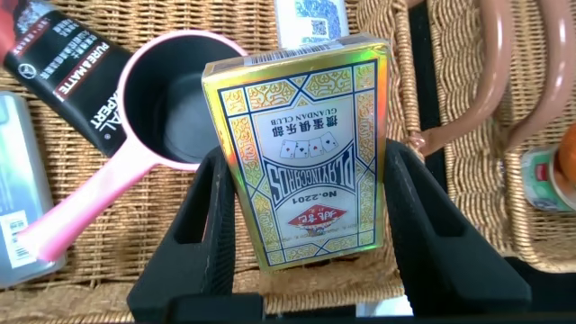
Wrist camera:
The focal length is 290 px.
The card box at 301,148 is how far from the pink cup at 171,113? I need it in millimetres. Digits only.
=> 142
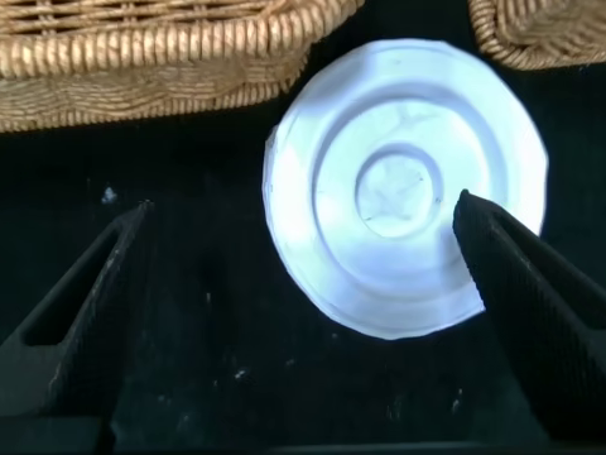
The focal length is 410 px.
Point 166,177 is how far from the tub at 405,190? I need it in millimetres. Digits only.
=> 92
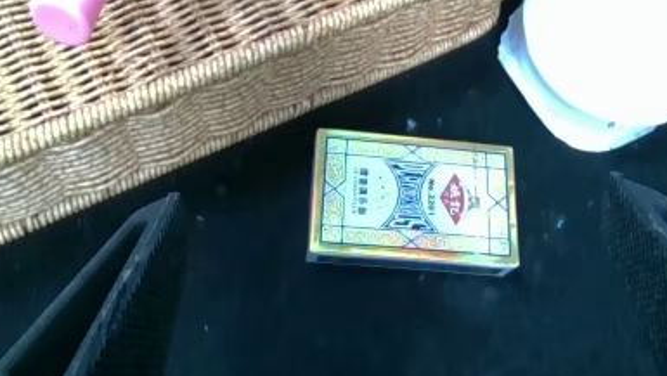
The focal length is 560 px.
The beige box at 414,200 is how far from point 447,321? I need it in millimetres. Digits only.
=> 58
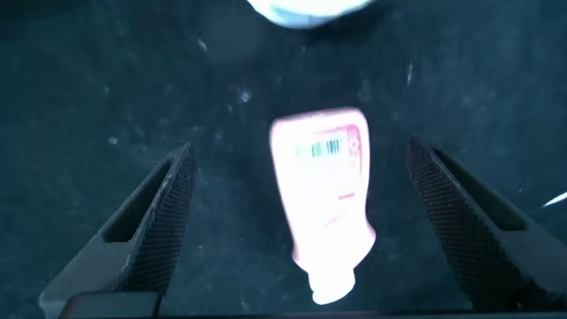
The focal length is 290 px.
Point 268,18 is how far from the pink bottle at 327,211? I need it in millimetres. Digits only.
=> 110
